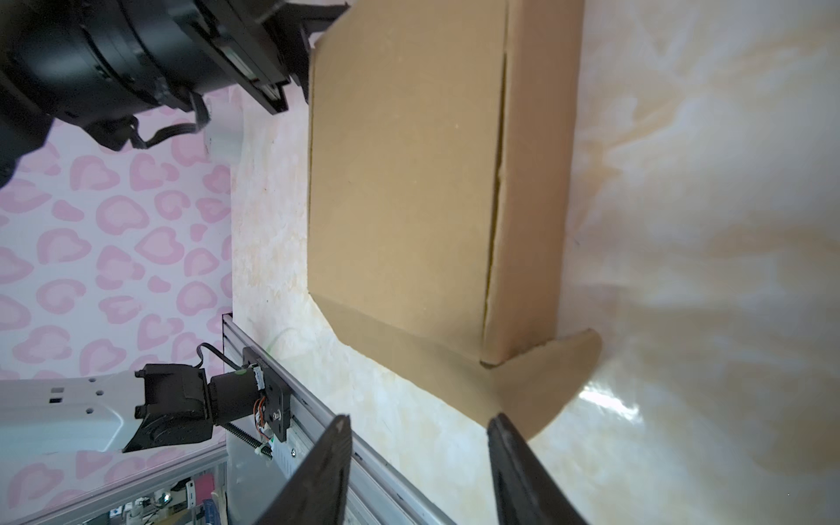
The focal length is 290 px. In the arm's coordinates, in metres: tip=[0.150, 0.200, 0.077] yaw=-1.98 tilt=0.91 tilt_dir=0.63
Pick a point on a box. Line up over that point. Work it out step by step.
Box: pixel (444, 92)
Going straight down, the gripper lands at: (525, 368)
Offset right in the image ≈ -0.010 m
Offset up in the image ≈ 0.111 m
Image right, in the arm's axes = (cos(yaw), sin(yaw)) = (cos(-1.98), sin(-1.98)) = (-0.398, -0.917)
Image up, in the arm's axes = (-sin(yaw), cos(yaw)) = (0.917, -0.398)
Move = offset right × image right + offset up × image up = -0.010 × (-0.398, -0.917) + 0.111 × (0.917, -0.398) = (0.106, -0.035) m
New position = tip + move = (0.150, 0.200) + (0.106, -0.035) = (0.256, 0.165) m
Distance to move = √(0.106² + (-0.035)²) = 0.112 m
Lined up before moving (within 0.02 m)? 0.112 ≥ 0.02, so no
